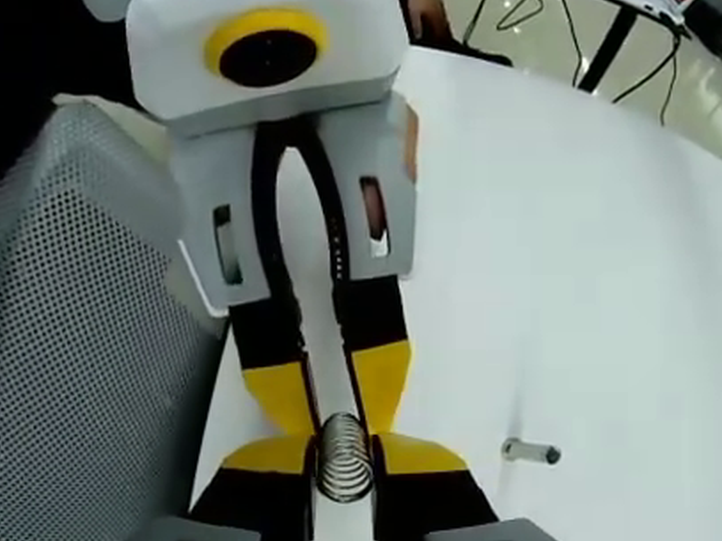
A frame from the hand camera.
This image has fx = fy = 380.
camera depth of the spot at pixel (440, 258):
0.282 m
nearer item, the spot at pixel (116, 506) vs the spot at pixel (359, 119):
The spot at pixel (359, 119)
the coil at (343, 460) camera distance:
0.107 m
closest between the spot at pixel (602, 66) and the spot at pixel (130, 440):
The spot at pixel (130, 440)
